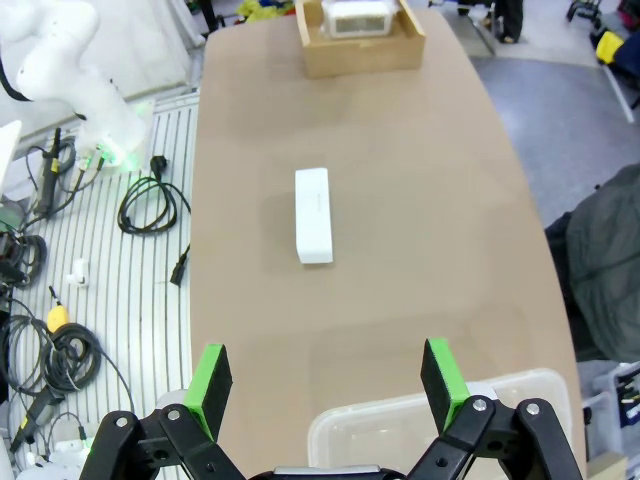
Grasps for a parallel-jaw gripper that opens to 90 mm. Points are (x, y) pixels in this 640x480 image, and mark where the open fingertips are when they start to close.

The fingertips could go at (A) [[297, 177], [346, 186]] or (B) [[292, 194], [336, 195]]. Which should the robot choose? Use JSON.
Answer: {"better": "B", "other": "off_balance"}

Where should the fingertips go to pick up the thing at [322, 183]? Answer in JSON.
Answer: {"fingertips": [[292, 217], [336, 215]]}

